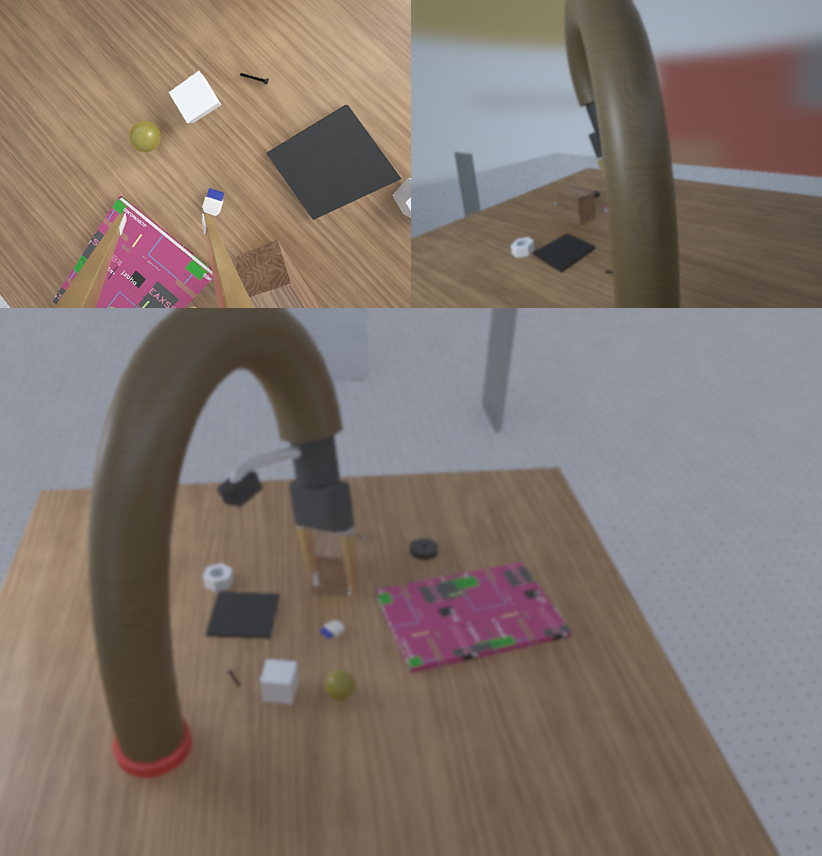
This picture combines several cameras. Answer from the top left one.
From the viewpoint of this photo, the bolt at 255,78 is 0.25 metres away.
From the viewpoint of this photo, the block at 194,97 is 0.23 metres away.
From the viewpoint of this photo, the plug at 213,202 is 0.28 metres away.
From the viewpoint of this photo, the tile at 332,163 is 0.25 metres away.
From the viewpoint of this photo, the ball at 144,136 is 0.25 metres away.
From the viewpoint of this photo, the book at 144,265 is 0.31 metres away.
